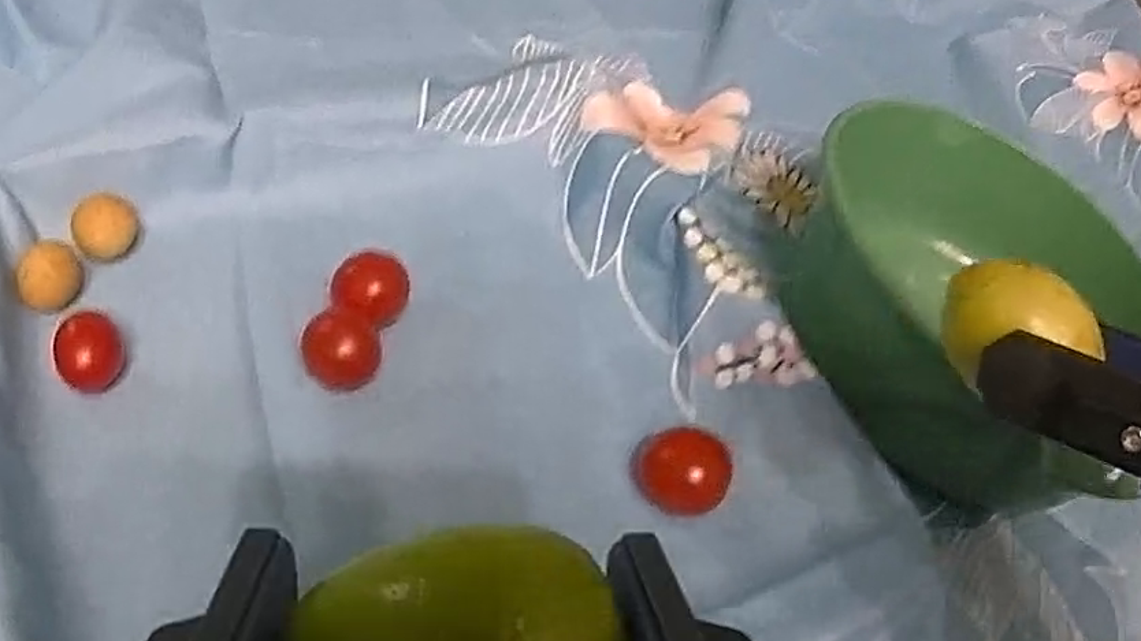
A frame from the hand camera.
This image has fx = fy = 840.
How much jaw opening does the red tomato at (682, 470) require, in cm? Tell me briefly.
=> Around 3.4 cm across.
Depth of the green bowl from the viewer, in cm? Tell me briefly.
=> Roughly 38.1 cm.
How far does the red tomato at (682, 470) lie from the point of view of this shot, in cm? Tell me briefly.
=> 26.8 cm or so.
